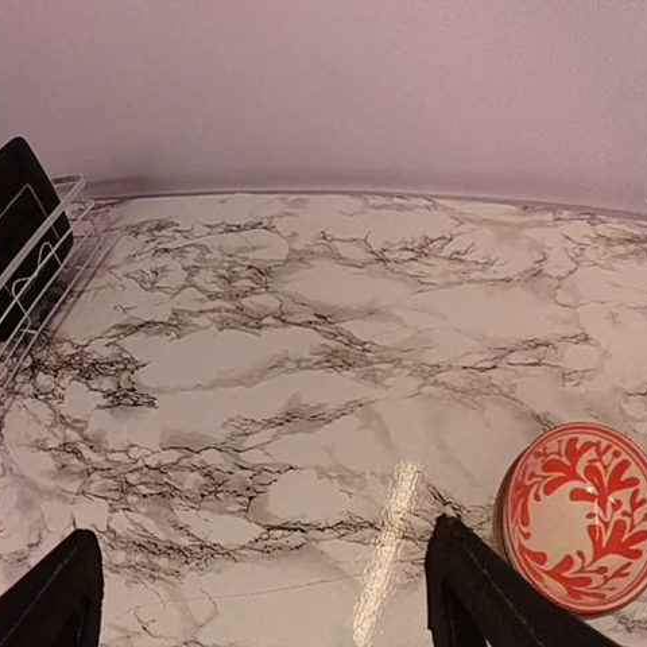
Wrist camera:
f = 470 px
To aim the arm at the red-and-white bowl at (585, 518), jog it 21.4 centimeters to the right and 12.9 centimeters down.
